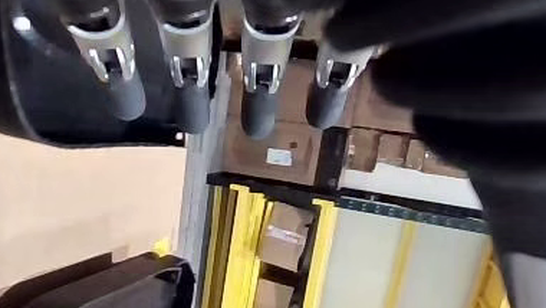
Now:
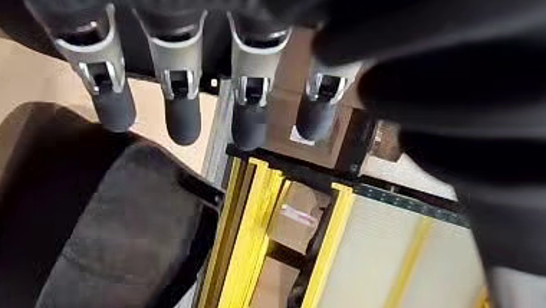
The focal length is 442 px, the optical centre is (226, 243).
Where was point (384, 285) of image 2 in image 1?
[378, 293]
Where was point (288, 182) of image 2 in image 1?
[270, 203]
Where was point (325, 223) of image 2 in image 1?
[312, 239]
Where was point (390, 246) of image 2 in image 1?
[378, 254]
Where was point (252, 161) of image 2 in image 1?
[233, 188]
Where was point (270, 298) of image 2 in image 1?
out of view
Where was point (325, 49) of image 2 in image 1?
moved
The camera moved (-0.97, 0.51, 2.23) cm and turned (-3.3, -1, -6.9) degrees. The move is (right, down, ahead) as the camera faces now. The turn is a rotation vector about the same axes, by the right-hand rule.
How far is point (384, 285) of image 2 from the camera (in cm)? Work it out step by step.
Same point in image 1: (378, 293)
Lens distortion: small
Without the rotation = (378, 293) rotated by (3.3, 1, 6.9) degrees = (380, 286)
Disparity in x = 380 - 384 = -4 px, too small to triangulate
Estimated depth ≈ 213.7 cm
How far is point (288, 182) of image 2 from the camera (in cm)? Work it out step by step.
Same point in image 1: (270, 203)
Lens distortion: small
Without the rotation = (270, 203) rotated by (3.3, 1, 6.9) degrees = (284, 183)
Disparity in x = 284 - 288 = -4 px, too small to triangulate
Estimated depth ≈ 174.9 cm
